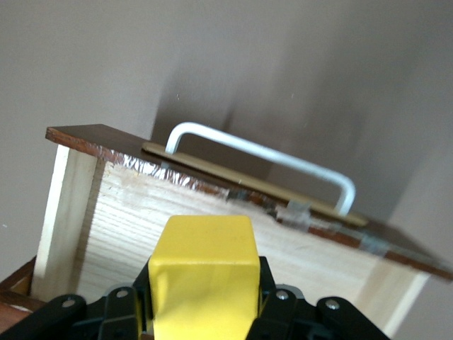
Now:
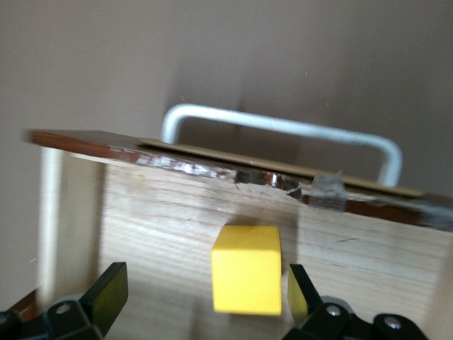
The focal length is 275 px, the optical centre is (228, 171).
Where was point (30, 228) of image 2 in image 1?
[6, 195]
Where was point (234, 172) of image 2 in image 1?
[227, 191]
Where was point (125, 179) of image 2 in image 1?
[122, 172]
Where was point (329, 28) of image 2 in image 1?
[319, 59]
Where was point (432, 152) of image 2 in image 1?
[383, 179]
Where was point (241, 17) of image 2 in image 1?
[243, 32]
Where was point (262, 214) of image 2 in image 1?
hidden
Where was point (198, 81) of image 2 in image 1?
[194, 84]
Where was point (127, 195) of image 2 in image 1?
[121, 186]
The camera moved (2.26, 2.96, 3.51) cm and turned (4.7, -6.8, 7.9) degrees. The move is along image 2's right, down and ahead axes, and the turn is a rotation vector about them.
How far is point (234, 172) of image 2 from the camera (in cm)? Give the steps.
In image 1: (227, 191)
Lens distortion: small
With the camera's turn undone = (227, 191) rotated by (-4.7, 6.8, -7.9) degrees = (264, 212)
Disparity in y = 212 − 172 = 40 px
Pixels from centre = 212 − 171 = 41 px
Depth = (focal length × move down − pixels from centre × move ahead) ÷ disparity = (275 × 2.96 − 41 × 3.51) ÷ 40 = (814 − 143.91) ÷ 40 = 670.09 ÷ 40 = 16.8 cm
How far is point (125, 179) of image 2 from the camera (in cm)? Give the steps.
In image 1: (122, 172)
Lens distortion: small
With the camera's turn undone = (122, 172) rotated by (-4.7, 6.8, -7.9) degrees = (160, 206)
Disparity in x = 160 − 125 = 35 px
Pixels from centre = 160 − 228 = -68 px
Depth = (focal length × move right − pixels from centre × move ahead) ÷ disparity = (275 × 2.26 − (-68) × 3.51) ÷ 35 = (621.5 − (-238.68)) ÷ 35 = 860.18 ÷ 35 = 24.6 cm
